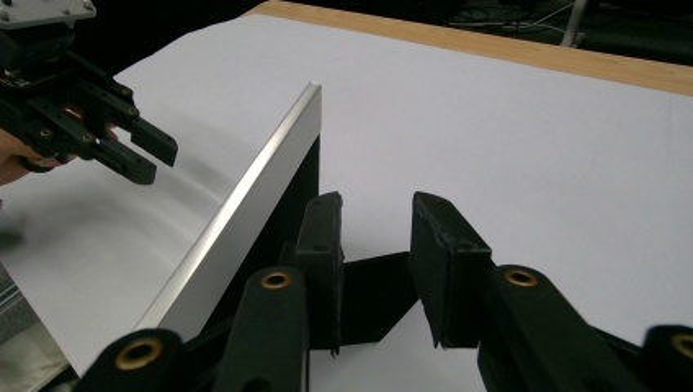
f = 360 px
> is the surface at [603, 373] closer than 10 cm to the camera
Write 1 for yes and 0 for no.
1
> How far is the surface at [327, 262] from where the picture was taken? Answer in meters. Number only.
0.073
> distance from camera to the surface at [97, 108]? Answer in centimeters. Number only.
27.8
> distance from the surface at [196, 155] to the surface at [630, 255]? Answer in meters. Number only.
0.405
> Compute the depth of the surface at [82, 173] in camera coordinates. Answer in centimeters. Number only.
39.8
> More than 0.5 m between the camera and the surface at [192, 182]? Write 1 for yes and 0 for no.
0
